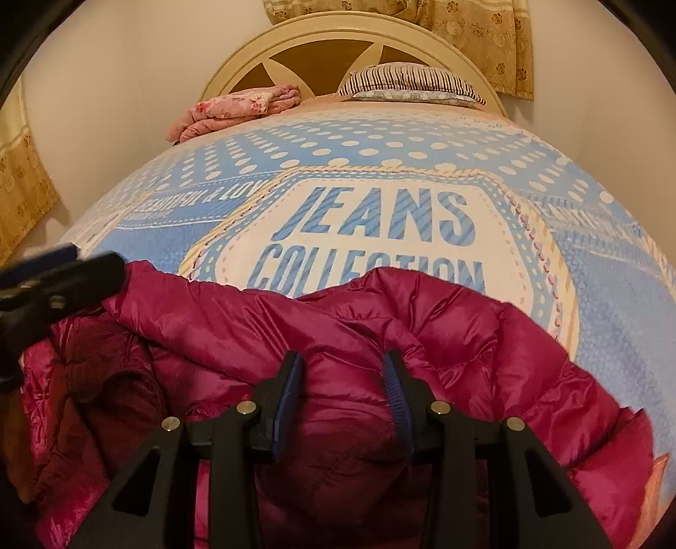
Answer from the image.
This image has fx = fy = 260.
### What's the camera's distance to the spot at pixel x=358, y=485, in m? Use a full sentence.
The spot at pixel x=358, y=485 is at a depth of 0.075 m.

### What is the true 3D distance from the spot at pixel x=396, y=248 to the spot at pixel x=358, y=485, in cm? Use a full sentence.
In the real scene, the spot at pixel x=396, y=248 and the spot at pixel x=358, y=485 are separated by 15.8 cm, point to point.

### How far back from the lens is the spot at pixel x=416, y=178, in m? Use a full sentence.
The distance from the camera to the spot at pixel x=416, y=178 is 0.276 m.

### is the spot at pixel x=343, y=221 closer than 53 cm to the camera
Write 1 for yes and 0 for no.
1

